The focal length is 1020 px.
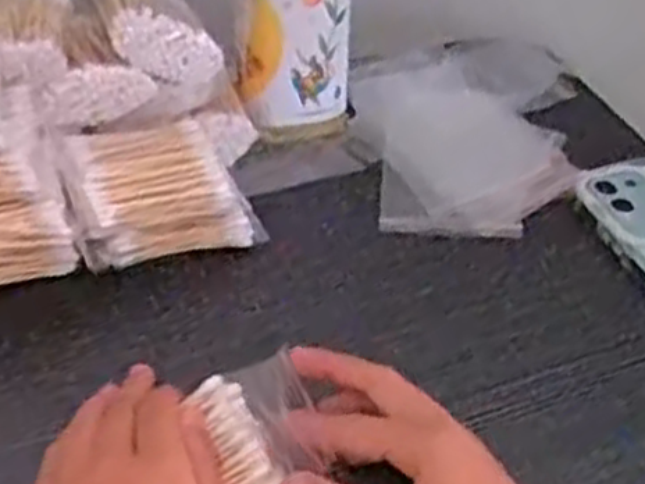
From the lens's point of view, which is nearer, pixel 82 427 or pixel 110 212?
pixel 82 427

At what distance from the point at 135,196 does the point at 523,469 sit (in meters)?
0.256

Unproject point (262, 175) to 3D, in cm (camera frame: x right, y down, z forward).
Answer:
(-3.6, -3.9, 61.7)

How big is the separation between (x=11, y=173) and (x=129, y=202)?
0.054 metres

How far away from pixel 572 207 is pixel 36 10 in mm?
304

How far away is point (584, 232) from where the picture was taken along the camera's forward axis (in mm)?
558

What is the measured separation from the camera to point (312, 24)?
0.561 meters

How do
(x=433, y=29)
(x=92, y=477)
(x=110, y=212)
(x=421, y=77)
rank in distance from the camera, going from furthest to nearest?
(x=433, y=29)
(x=421, y=77)
(x=110, y=212)
(x=92, y=477)

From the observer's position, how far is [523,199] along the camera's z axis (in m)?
0.560

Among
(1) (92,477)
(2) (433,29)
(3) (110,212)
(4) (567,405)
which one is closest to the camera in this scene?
(1) (92,477)

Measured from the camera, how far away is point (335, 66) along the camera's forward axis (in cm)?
58.3

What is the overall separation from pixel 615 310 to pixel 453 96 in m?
0.180

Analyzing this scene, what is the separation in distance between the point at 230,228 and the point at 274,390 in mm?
118

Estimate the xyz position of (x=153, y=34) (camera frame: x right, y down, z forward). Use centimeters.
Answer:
(-8.6, -10.7, 53.5)

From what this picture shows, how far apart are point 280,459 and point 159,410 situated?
0.179 feet

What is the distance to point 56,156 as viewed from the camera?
19.94 inches

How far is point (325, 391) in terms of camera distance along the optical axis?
17.83 inches

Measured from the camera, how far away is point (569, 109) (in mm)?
656

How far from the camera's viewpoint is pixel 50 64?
20.32 inches

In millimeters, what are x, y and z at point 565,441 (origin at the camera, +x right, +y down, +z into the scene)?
(131, 108, 542)

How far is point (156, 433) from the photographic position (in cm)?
41.3

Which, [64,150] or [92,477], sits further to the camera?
[64,150]
